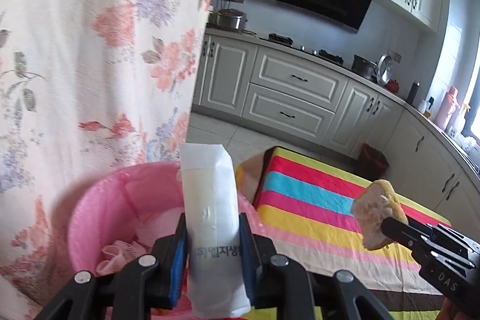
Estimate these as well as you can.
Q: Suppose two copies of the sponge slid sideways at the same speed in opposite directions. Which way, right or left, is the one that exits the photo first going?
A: right
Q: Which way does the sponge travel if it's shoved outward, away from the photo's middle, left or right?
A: right
